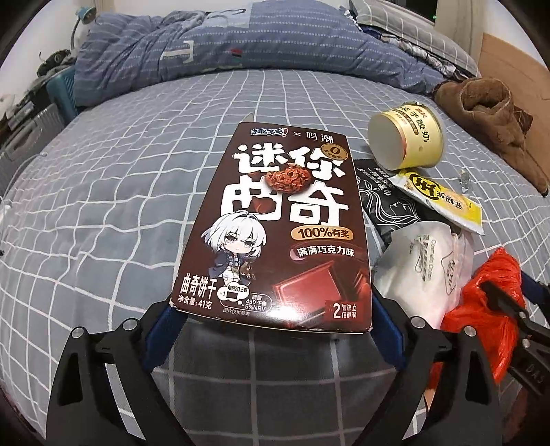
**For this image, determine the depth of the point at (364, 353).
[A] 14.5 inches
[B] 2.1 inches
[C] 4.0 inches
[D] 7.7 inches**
C

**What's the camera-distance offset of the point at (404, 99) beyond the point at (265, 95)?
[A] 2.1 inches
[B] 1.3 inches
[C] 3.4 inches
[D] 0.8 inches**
C

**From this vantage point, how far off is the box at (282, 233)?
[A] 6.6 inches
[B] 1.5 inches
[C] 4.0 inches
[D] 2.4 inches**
C

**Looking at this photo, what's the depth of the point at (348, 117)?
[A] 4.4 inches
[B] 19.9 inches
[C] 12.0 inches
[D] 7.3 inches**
C

